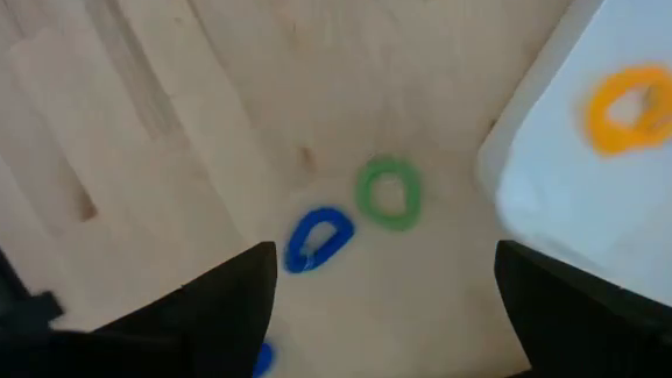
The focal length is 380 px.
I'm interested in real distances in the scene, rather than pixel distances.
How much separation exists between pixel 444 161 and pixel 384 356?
0.157 meters

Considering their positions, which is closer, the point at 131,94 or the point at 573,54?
the point at 573,54

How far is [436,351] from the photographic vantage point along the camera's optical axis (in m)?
0.283

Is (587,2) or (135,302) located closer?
(587,2)

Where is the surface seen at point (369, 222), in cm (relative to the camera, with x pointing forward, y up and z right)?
(26.8, -2.4, 2.4)

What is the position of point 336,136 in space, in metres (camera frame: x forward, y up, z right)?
(0.259, 0.036, 0.000)

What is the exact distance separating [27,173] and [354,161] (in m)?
0.247

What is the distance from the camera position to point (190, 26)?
0.837 ft

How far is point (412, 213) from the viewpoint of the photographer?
26.2cm

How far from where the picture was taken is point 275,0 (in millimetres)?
246

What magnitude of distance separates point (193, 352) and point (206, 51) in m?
0.238

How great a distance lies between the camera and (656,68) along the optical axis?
229mm

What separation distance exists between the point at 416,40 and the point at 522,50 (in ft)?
0.224

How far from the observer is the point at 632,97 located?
0.764 feet

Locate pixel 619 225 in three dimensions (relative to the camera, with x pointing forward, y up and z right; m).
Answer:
(0.250, -0.025, 0.195)

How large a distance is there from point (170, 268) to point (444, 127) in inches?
8.99

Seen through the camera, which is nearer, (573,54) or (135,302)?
(573,54)

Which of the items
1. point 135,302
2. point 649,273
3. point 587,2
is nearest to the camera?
point 587,2

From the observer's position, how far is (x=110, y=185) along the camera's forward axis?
0.282 m

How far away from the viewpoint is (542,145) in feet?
0.802

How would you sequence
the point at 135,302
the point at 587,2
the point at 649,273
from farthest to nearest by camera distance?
1. the point at 135,302
2. the point at 649,273
3. the point at 587,2

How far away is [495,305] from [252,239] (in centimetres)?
18.6

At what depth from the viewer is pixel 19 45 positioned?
0.269 metres
